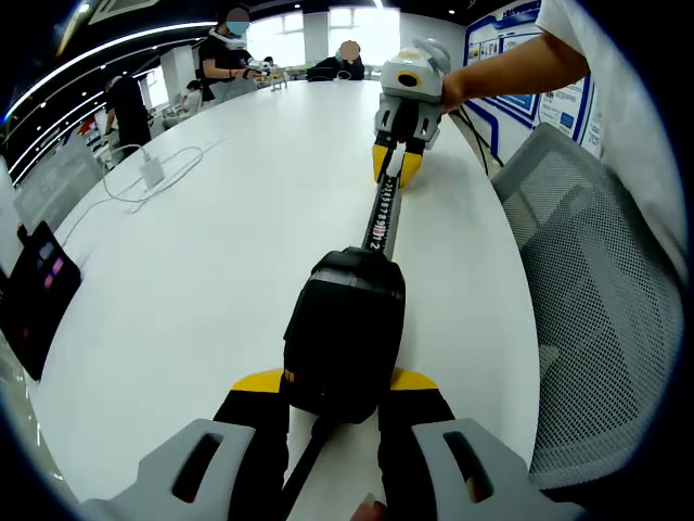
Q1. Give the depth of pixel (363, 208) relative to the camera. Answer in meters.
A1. 0.258

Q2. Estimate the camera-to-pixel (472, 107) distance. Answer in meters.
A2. 2.473

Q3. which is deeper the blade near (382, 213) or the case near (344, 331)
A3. blade

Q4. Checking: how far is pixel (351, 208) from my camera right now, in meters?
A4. 0.257

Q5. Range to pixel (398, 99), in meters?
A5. 0.236

